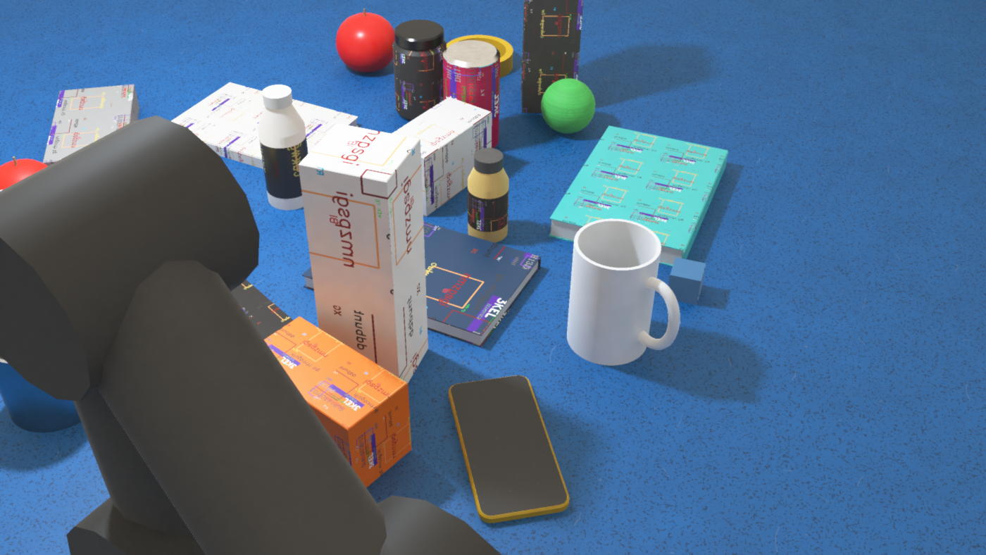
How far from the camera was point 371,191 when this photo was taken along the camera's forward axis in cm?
76.2

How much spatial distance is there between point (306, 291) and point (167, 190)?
0.527 metres

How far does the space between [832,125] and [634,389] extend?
0.566 m

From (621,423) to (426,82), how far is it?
551 millimetres

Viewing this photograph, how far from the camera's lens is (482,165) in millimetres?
1021

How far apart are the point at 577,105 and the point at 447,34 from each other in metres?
0.347

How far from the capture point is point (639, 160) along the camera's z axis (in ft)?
3.818

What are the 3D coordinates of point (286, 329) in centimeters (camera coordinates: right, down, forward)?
(-17.2, 4.4, 84.1)

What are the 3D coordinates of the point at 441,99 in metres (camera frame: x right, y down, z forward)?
(-0.064, -0.223, 1.263)

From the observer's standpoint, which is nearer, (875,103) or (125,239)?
(125,239)

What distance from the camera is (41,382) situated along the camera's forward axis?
497mm

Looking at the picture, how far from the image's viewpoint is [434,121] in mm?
1124

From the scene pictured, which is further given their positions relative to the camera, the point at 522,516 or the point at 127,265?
the point at 522,516

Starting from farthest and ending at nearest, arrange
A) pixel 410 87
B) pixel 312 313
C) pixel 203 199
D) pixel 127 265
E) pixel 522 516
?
pixel 410 87, pixel 312 313, pixel 522 516, pixel 203 199, pixel 127 265

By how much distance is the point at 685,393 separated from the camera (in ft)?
2.950

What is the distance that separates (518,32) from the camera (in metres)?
1.486

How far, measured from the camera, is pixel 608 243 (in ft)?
3.055
